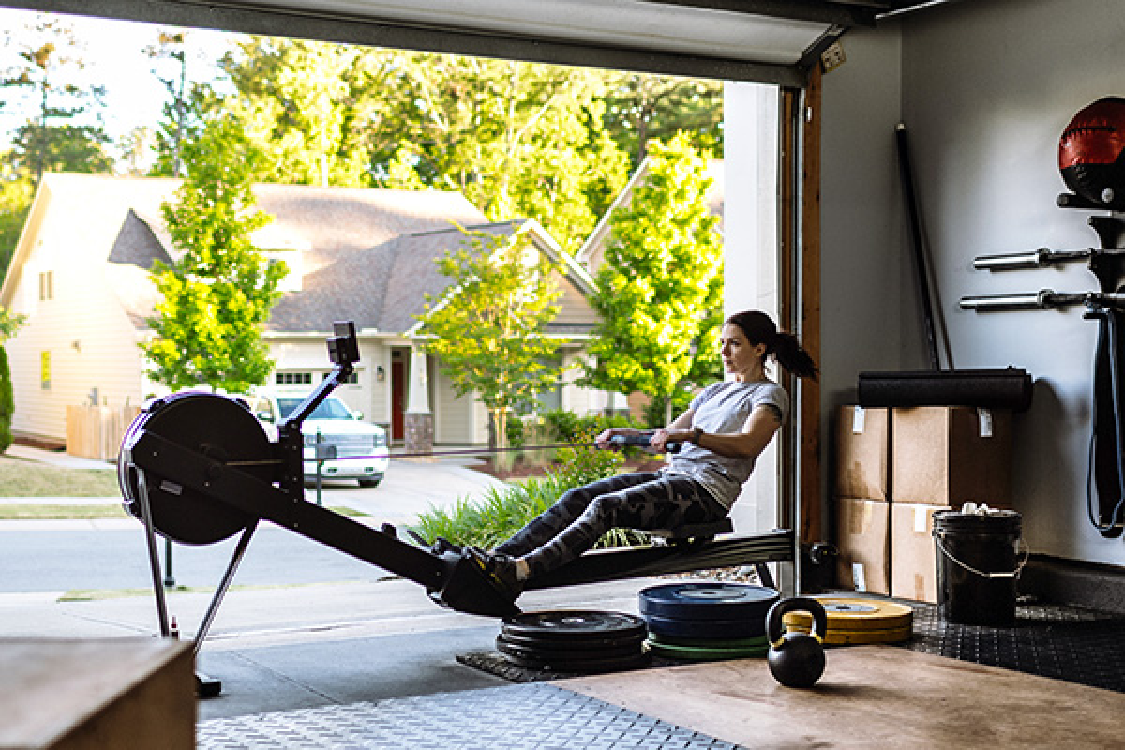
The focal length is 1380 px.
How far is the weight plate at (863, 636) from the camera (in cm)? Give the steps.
Edges: (825, 637), (912, 636)
True size ≈ 33.2 cm
Size in pixels = √((912 - 825)² + (637 - 636)²) = 87 px
Depth = focal length × true size / size in pixels = 1380 × 33.2 / 87 = 526.6 cm
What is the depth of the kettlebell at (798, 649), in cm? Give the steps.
Edges: (796, 596), (796, 689)
True size ≈ 29.8 cm
Size in pixels = 689 - 596 = 93 px
Depth = focal length × true size / size in pixels = 1380 × 29.8 / 93 = 442.2 cm
